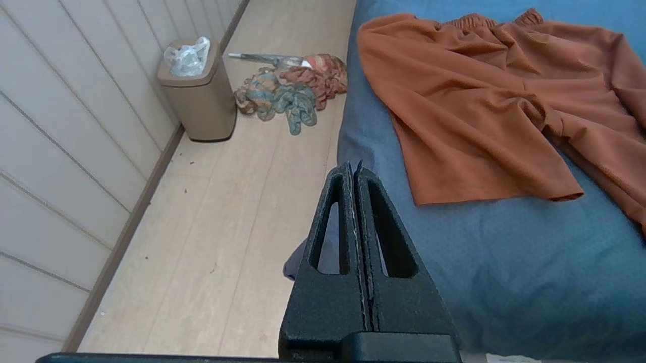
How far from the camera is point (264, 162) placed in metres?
1.30

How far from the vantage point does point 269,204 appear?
3.896ft

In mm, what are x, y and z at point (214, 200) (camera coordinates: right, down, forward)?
(-394, 58, 1207)

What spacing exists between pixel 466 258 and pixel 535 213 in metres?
0.11

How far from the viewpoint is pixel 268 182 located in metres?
1.24

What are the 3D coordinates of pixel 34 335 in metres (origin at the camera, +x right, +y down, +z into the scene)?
(-0.723, 0.378, 0.827)

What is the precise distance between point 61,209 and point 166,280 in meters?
0.36

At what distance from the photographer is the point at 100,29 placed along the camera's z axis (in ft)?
2.99

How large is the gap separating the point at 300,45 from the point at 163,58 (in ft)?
2.35

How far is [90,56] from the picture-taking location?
89.0cm

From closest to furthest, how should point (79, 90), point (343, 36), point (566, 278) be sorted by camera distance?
point (566, 278)
point (79, 90)
point (343, 36)

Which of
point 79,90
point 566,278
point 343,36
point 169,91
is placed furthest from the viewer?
point 343,36

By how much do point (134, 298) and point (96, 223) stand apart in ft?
0.84

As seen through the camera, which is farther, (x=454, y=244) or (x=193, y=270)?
(x=193, y=270)

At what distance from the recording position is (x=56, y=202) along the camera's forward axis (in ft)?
2.75

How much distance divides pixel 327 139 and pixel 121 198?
76.8 centimetres

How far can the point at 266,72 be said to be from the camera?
1.48 meters

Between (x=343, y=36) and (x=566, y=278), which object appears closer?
(x=566, y=278)

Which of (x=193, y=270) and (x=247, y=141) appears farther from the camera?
(x=247, y=141)

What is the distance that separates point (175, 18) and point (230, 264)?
952 mm

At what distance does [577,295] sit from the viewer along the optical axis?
1.359 ft

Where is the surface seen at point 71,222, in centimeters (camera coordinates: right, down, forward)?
(-68.2, 10.1, 89.3)

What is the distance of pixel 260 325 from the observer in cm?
95.1
